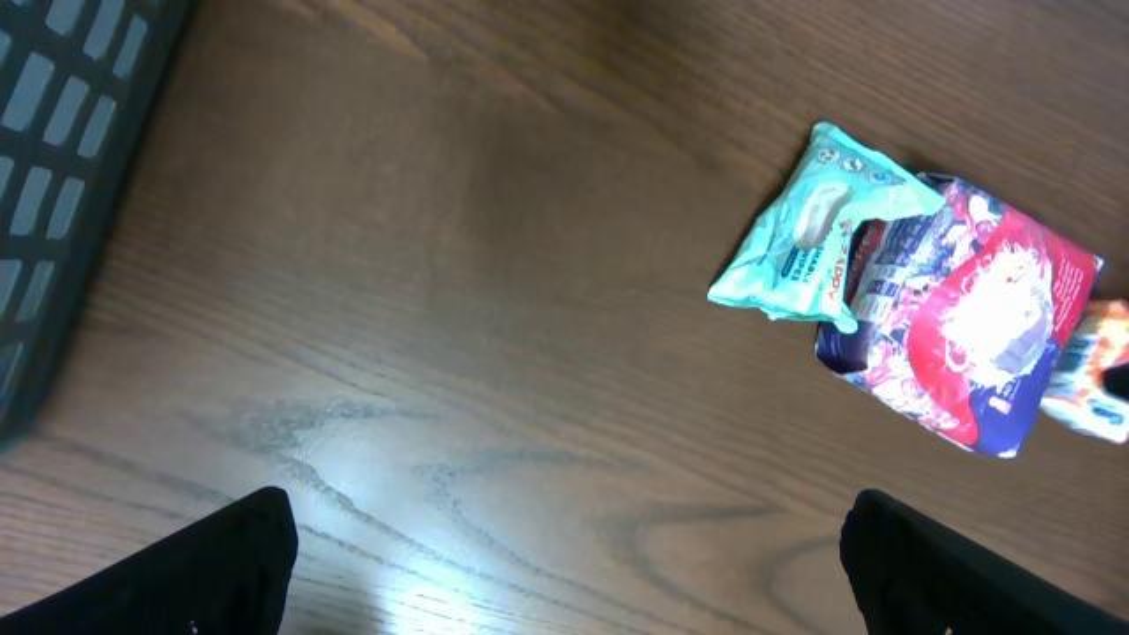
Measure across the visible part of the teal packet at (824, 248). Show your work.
Actual size ≈ 10.6 cm
Opposite edges: (781, 317), (884, 155)
Size in the image = √((884 - 781)² + (317 - 155)²) = 192 px
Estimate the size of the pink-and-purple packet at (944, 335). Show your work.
Actual size ≈ 13.0 cm
Opposite edges: (905, 415), (1009, 207)
Size in the image = √((1009 - 905)² + (415 - 207)²) = 233 px
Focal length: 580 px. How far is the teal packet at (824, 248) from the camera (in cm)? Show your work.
Distance = focal length · actual size / size in the image = 580 · 10.6 / 192 = 32.0 cm
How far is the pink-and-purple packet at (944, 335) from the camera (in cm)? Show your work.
Distance = focal length · actual size / size in the image = 580 · 13.0 / 233 = 32.4 cm
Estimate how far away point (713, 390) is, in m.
0.35
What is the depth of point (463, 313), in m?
0.32
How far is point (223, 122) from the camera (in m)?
0.29
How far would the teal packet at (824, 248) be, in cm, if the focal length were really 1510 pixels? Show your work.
Distance = focal length · actual size / size in the image = 1510 · 10.6 / 192 = 83.4 cm
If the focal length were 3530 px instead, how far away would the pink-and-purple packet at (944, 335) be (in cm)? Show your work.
Distance = focal length · actual size / size in the image = 3530 · 13.0 / 233 = 197.0 cm
